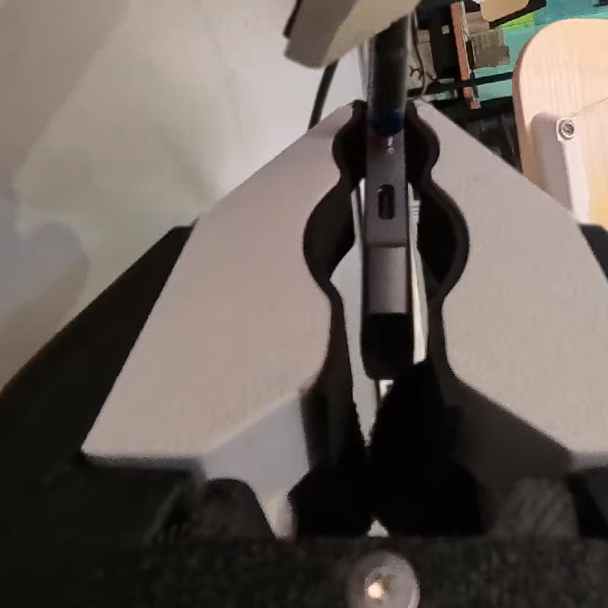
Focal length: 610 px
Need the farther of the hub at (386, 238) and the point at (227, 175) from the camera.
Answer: point at (227, 175)
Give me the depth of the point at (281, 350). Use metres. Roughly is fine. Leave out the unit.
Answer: 0.08
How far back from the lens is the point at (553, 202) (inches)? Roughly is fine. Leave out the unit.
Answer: 4
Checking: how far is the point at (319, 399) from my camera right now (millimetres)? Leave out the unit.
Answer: 74
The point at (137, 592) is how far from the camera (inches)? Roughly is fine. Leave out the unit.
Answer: 2
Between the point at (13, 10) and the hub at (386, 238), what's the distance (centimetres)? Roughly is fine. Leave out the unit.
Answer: 10
